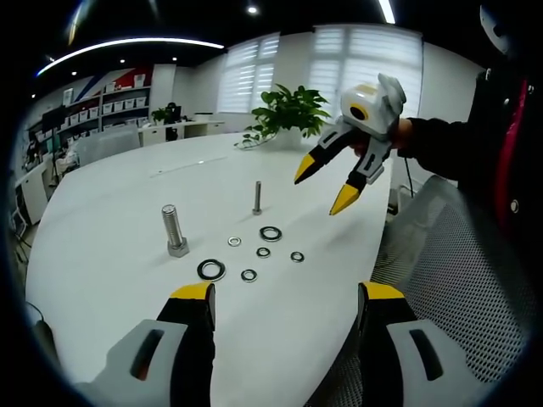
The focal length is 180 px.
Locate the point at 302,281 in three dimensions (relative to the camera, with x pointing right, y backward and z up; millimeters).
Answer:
(24, -205, -89)

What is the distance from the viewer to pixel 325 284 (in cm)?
20.3

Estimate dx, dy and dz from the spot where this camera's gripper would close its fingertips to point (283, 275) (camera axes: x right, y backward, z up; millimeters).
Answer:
(-2, -95, -24)

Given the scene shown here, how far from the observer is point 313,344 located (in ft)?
0.437

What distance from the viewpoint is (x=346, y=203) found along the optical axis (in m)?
0.224

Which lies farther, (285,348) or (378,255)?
(378,255)

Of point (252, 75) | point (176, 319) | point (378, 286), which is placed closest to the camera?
point (176, 319)

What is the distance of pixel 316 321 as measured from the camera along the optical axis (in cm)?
15.7

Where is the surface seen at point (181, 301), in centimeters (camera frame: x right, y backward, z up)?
(-5.6, -7.7, -5.1)

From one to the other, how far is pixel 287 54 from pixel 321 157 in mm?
3617

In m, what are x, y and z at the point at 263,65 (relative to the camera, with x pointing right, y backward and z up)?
(-0.409, -2.926, 3.026)

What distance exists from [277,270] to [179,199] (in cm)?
26.0

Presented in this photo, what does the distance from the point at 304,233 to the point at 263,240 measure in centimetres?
7.1

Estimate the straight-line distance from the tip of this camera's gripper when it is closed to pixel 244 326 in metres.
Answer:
0.075

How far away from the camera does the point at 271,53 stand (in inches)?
106.73

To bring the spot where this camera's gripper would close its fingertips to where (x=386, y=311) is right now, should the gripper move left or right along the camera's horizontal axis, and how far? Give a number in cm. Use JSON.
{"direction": "right", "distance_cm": 5.0}

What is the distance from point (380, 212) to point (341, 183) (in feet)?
0.579

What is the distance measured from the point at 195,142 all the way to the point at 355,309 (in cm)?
104.3

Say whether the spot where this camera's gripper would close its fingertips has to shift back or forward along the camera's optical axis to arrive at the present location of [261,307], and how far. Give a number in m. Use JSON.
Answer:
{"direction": "forward", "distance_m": 0.051}

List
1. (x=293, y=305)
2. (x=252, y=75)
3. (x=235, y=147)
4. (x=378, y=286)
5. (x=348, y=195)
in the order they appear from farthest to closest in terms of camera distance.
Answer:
(x=252, y=75), (x=235, y=147), (x=348, y=195), (x=293, y=305), (x=378, y=286)

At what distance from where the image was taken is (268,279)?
0.662 feet

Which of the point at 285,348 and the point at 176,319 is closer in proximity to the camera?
the point at 176,319

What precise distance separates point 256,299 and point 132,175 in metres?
0.555

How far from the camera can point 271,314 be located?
0.529 feet

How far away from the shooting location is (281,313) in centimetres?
16.3

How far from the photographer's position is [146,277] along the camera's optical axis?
16.1cm

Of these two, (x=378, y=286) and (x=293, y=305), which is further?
(x=293, y=305)
